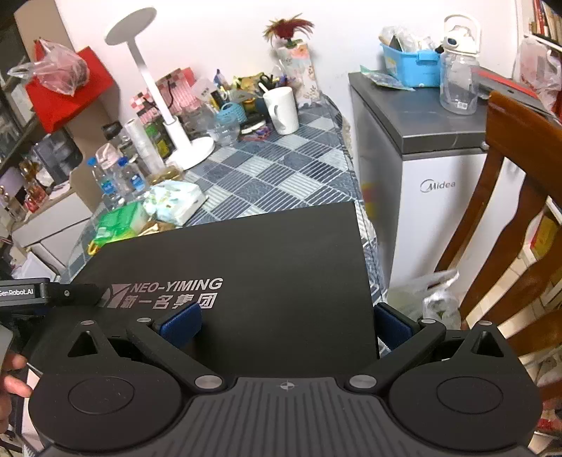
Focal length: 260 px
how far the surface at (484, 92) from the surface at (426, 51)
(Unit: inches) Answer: 7.5
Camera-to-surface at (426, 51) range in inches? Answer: 19.5
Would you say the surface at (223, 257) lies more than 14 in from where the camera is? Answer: no
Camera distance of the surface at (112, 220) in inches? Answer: 21.8
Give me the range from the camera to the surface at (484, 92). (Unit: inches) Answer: 17.6
